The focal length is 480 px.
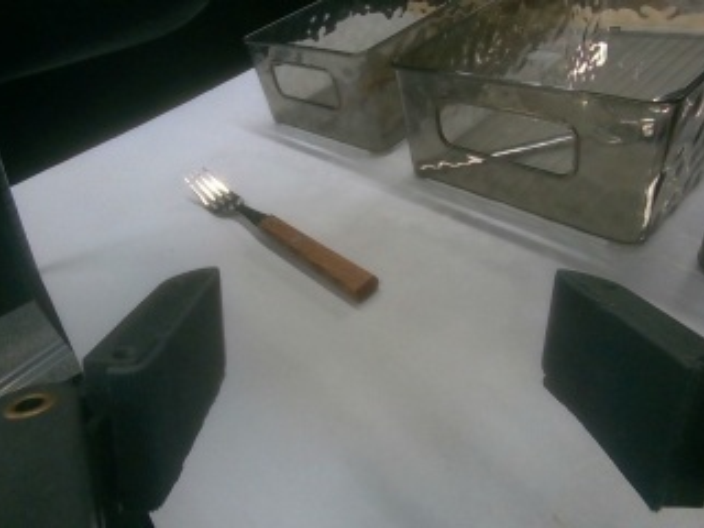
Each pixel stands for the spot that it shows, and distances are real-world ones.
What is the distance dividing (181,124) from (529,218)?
376 mm

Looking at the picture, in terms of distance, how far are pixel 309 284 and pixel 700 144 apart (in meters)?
0.205

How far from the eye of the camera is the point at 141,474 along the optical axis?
66 mm

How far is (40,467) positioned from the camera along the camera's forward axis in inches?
1.99

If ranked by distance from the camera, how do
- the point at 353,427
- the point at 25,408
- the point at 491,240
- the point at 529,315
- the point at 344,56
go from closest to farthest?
the point at 25,408, the point at 353,427, the point at 529,315, the point at 491,240, the point at 344,56

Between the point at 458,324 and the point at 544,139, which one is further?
the point at 544,139

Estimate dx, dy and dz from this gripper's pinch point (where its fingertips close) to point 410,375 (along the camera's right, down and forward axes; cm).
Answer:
(2.0, 4.3, 10.0)

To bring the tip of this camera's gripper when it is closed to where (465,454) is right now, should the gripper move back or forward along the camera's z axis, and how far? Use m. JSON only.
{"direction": "forward", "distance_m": 0.069}

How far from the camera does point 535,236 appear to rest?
0.846 ft

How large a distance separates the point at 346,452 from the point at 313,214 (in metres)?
0.170

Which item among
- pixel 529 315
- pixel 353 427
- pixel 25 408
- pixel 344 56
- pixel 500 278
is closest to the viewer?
pixel 25 408

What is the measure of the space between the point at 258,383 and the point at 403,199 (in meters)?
0.151

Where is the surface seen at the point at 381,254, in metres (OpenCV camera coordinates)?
(0.017, -0.006, 0.276)

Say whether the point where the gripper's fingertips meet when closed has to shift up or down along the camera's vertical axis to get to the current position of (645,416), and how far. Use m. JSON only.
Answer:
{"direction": "down", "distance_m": 0.017}

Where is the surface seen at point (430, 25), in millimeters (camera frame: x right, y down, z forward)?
(54, -165, 330)

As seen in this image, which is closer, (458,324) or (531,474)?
(531,474)

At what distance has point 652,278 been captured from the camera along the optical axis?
221 millimetres

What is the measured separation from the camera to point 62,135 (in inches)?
40.74

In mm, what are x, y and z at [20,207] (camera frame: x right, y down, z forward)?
(-306, -52, 432)

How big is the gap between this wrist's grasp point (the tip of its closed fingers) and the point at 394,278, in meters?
0.148

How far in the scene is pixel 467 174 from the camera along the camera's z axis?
0.288 metres

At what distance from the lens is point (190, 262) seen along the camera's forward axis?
12.28 inches

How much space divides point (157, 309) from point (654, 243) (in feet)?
0.785

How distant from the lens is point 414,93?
279 mm

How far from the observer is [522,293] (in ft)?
0.760

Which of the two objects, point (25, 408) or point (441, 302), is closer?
point (25, 408)
